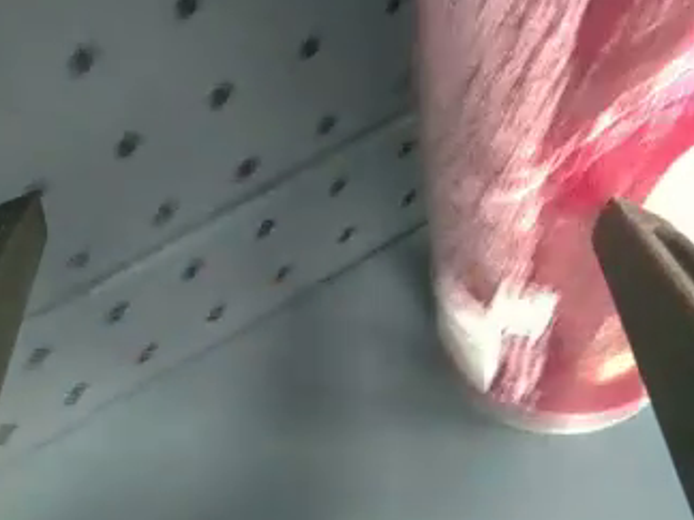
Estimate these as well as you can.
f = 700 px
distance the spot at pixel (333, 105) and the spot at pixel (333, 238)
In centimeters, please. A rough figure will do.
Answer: 5 centimeters
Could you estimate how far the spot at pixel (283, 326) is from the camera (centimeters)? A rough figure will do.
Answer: 23 centimeters
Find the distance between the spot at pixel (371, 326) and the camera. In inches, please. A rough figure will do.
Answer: 9 inches
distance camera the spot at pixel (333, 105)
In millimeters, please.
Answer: 185 millimeters
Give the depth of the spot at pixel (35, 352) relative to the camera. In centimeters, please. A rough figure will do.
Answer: 18 centimeters
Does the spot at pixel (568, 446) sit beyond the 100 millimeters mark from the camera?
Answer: Yes
